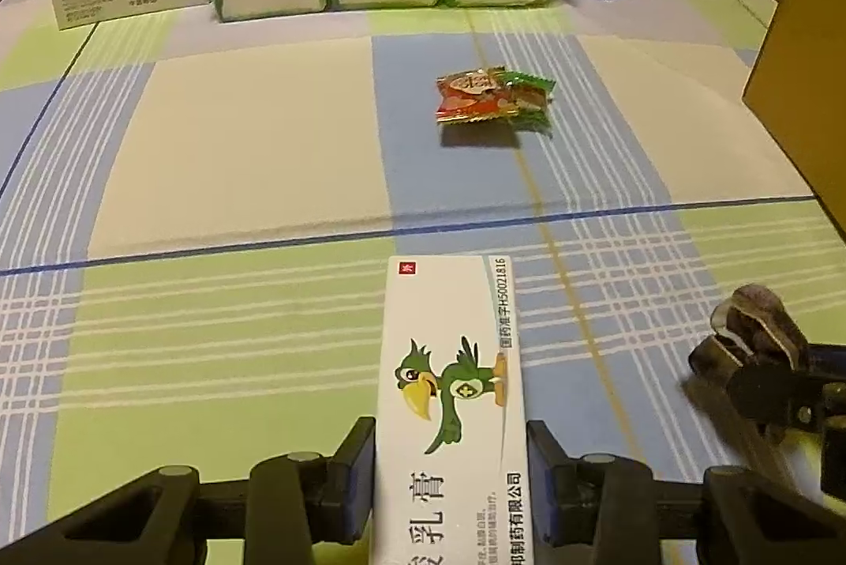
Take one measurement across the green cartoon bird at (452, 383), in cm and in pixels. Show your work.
True size ≈ 2.8 cm
Edges: (407, 403), (504, 361)
Apparent size = √((504 - 407)² + (403 - 361)²) = 106 px
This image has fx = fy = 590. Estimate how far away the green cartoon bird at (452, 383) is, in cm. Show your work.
Distance = focal length × true size / apparent size = 590 × 2.8 / 106 = 15.6 cm
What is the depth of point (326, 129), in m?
0.302
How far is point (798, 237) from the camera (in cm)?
29.0
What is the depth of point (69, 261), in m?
0.234
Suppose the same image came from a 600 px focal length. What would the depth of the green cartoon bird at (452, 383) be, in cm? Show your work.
Distance = focal length × true size / apparent size = 600 × 2.8 / 106 = 15.8 cm
